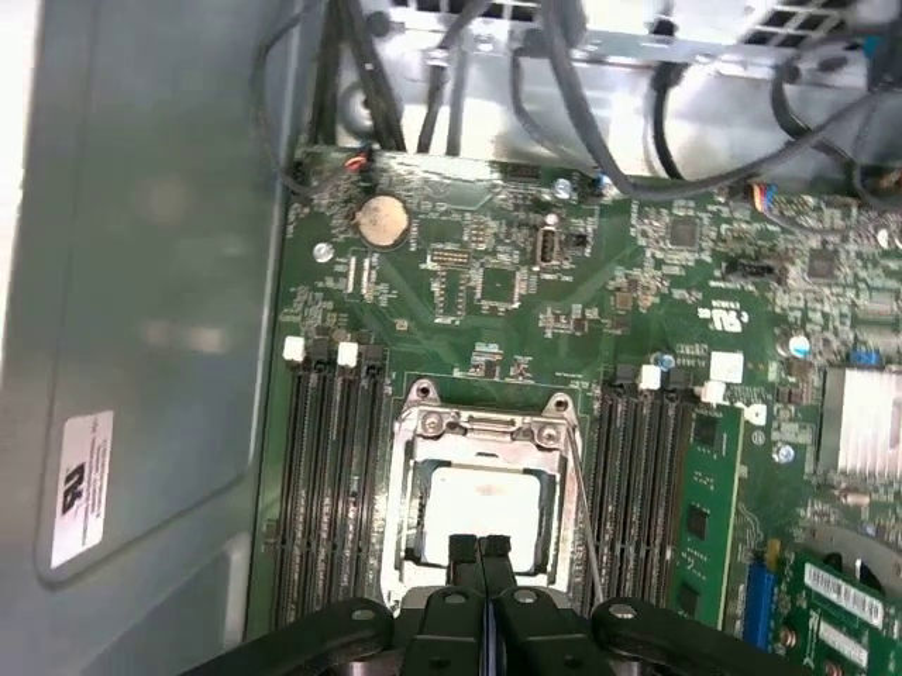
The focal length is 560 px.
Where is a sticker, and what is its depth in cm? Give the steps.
Pixel: (83, 486)
Edge pixels: (75, 556), (90, 415)
Span in pixels = sqrt((90 - 75)^2 + (556 - 415)^2) = 142 px
Physical span ≈ 3.0 cm
Distance from the camera = focal length * physical span / span in pixels = 560 * 3.0 / 142 = 11.8 cm
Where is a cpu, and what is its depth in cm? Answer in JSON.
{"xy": [486, 511], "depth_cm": 21.7}
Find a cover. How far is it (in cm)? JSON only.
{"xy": [482, 427], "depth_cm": 22.1}
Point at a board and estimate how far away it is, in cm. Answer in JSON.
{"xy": [493, 289], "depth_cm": 22.7}
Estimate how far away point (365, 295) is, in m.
0.227
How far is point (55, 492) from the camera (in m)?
0.108
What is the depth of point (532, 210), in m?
0.228
